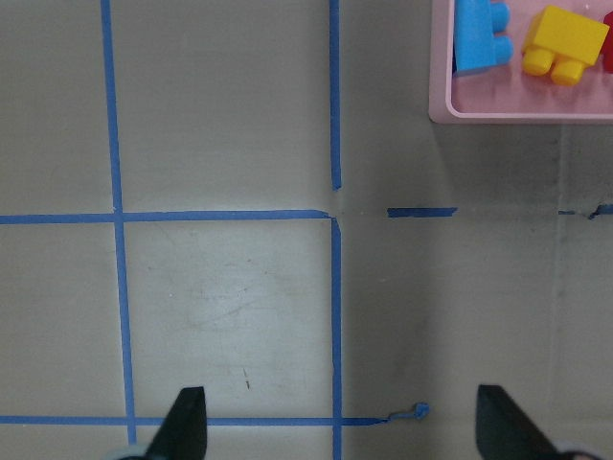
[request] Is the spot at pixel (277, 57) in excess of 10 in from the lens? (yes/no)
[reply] Yes
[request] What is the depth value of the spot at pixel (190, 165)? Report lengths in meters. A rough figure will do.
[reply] Approximately 0.48 m.
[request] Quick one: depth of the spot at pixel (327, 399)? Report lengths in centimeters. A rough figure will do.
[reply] Maybe 51 cm.
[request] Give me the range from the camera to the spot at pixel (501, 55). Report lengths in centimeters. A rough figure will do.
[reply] The depth is 43 cm.
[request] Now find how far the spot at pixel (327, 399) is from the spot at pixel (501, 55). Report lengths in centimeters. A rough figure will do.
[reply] Best guess: 41 cm.
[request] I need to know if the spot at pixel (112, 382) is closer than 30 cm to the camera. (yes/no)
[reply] No
